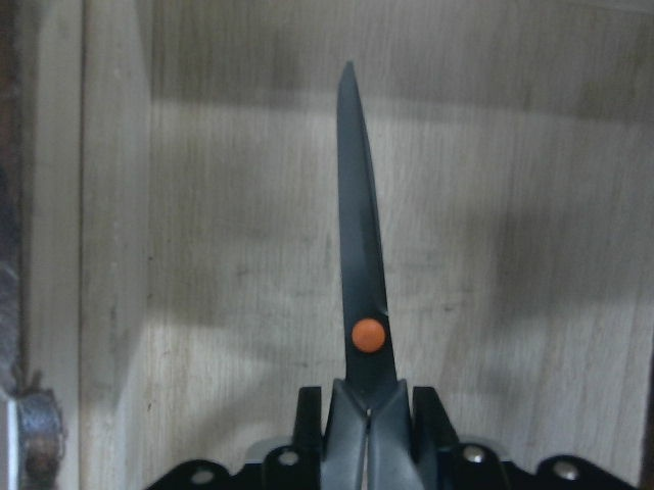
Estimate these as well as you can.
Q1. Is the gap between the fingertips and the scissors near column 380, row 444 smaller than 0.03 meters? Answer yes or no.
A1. Yes.

